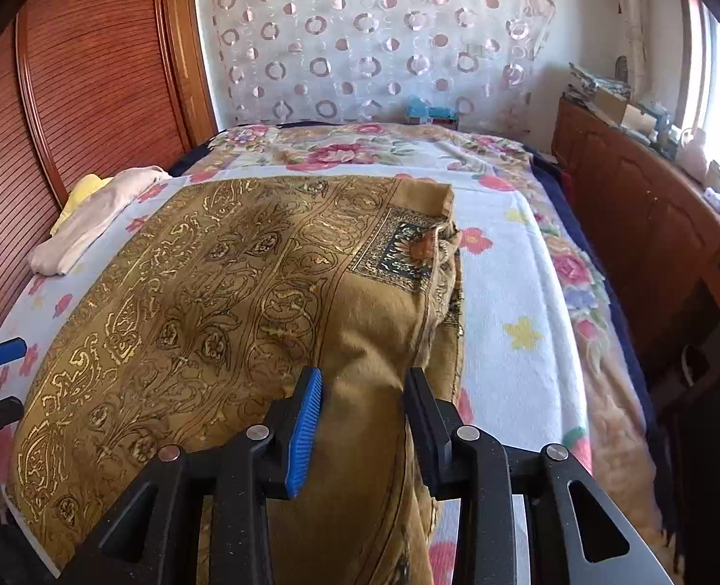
closest between the surface at x=506, y=108 and the surface at x=346, y=155	the surface at x=346, y=155
closest between the surface at x=603, y=188 and the surface at x=442, y=66	the surface at x=603, y=188
closest between the surface at x=374, y=511 and the surface at x=511, y=412	the surface at x=374, y=511
true distance the surface at x=506, y=108 to the surface at x=442, y=66	18.7 inches
